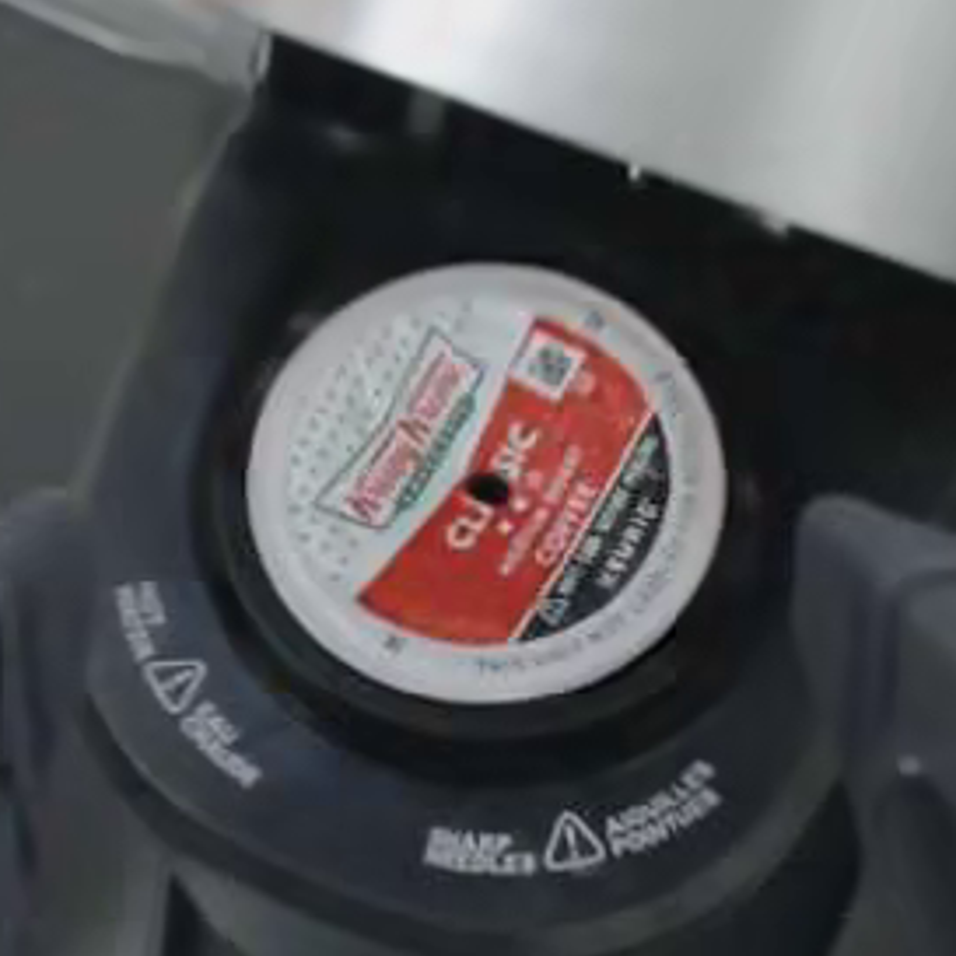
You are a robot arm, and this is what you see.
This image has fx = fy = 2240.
Prompt: How wide is the capsule seen at (x=460, y=467) from the gripper's point of view? Tell me briefly.
Response: From the image, the width of the capsule seen at (x=460, y=467) is estimated at 51mm.

Prompt: Depth reading at the capsule seen at (x=460, y=467)? Tell me briefly.
Response: The z-distance from the camera to the capsule seen at (x=460, y=467) is 236mm.

